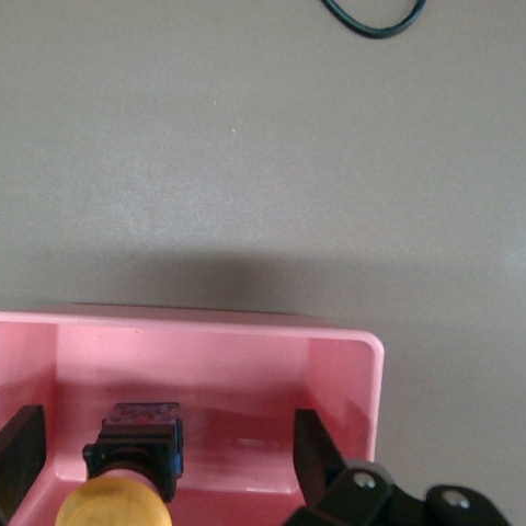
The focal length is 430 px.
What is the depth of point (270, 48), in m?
0.21
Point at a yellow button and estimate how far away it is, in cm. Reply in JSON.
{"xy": [122, 491], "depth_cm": 13.7}
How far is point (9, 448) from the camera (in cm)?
12.2
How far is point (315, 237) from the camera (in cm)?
21.2
